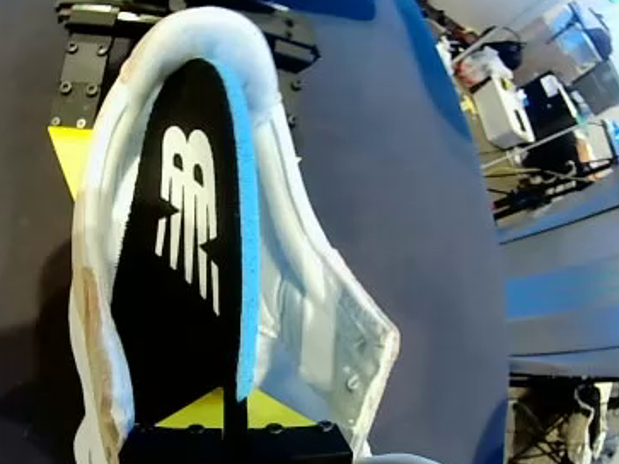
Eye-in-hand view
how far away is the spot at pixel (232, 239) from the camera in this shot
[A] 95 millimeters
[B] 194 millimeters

[A] 95 millimeters

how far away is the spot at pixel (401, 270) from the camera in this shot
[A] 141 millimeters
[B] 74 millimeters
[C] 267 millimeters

[C] 267 millimeters

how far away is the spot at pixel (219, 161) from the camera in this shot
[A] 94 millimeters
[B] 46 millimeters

[A] 94 millimeters

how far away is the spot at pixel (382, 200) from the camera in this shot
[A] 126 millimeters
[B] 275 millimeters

[B] 275 millimeters

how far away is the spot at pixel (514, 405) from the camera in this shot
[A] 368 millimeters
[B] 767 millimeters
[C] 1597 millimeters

[C] 1597 millimeters

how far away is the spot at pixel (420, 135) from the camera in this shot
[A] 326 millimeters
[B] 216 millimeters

[A] 326 millimeters

